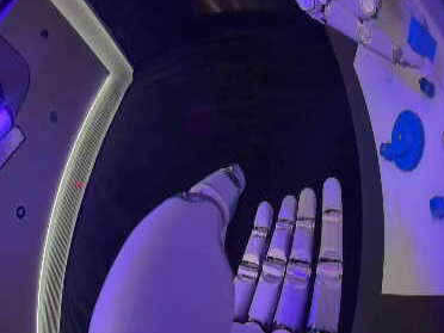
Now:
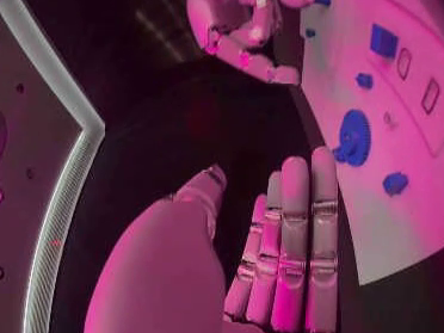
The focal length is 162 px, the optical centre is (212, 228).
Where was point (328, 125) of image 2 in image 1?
[381, 116]
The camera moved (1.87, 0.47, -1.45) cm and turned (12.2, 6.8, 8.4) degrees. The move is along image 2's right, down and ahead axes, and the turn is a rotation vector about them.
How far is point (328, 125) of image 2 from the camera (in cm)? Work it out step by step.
Match in image 1: (381, 116)
Lens distortion: too large to triangulate
Depth ≈ 23.4 cm
